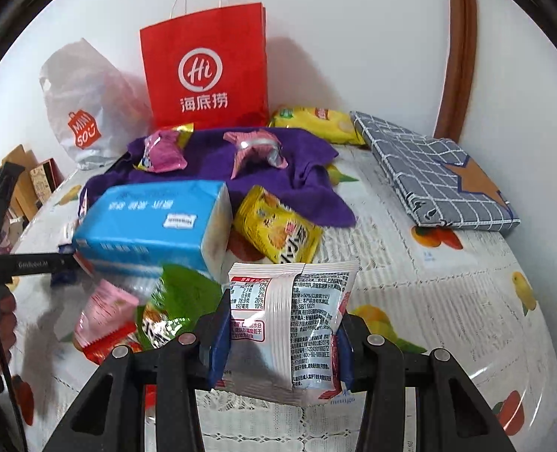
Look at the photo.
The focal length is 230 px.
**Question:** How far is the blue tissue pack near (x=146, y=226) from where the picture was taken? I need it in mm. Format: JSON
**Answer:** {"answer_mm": 166}

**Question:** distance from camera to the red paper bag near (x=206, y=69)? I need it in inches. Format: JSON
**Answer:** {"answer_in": 12.4}

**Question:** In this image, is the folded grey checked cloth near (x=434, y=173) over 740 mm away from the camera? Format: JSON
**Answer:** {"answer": false}

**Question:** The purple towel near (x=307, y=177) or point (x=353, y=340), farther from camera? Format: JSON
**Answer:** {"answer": "purple towel near (x=307, y=177)"}

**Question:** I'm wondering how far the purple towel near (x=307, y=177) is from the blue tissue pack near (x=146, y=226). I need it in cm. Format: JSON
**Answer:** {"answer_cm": 17.7}

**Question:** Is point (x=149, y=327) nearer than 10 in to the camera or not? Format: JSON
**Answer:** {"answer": true}

